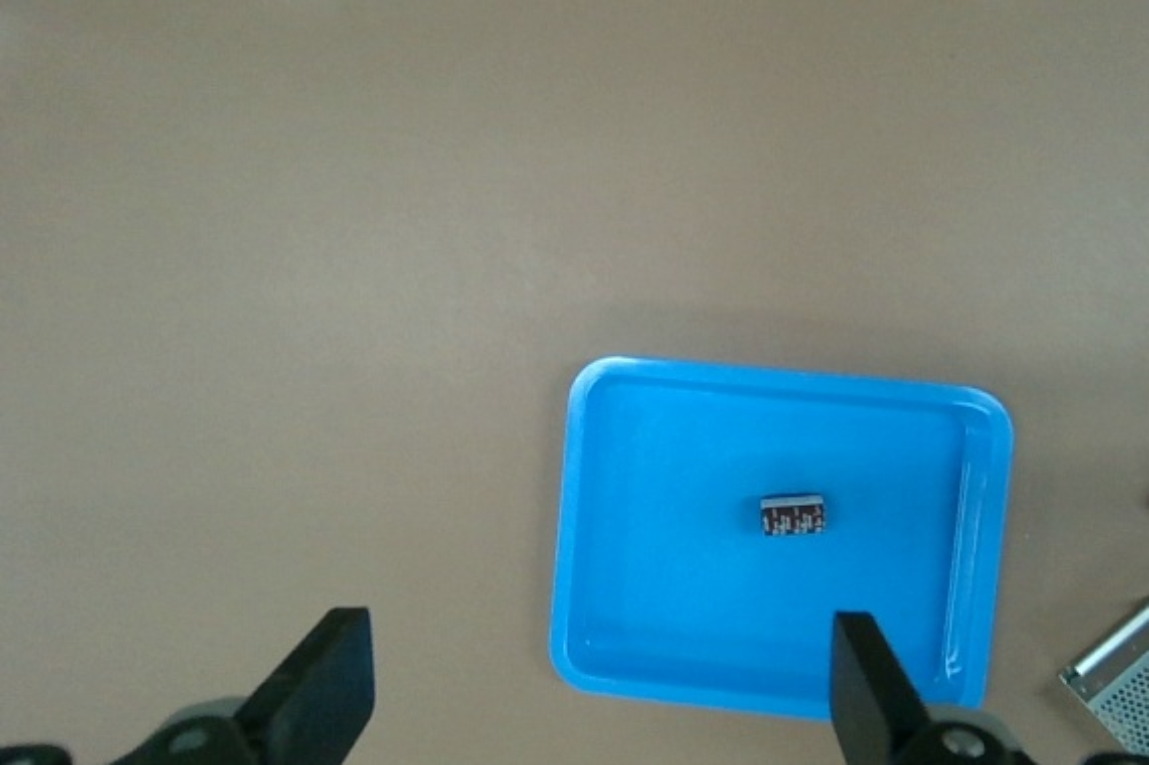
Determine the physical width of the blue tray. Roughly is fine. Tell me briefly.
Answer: Maybe 33 centimetres.
